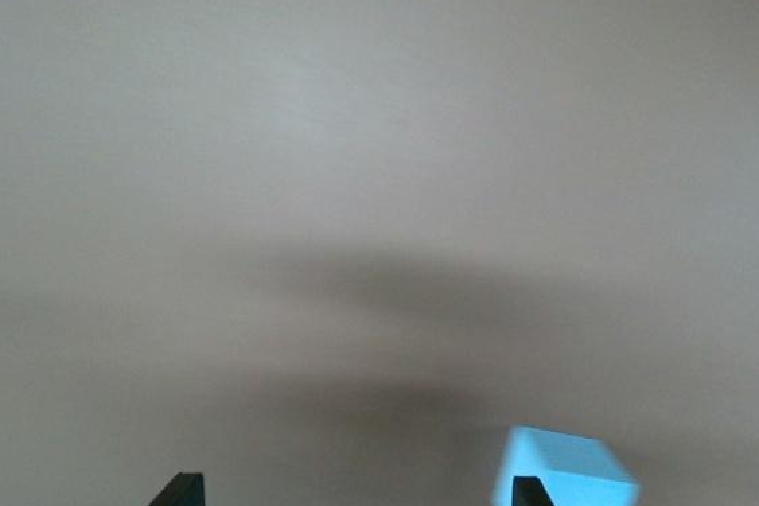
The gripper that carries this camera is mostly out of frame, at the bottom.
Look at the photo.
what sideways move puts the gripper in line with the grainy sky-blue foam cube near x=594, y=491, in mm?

129 mm to the right

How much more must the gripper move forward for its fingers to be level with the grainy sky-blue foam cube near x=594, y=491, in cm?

~14 cm

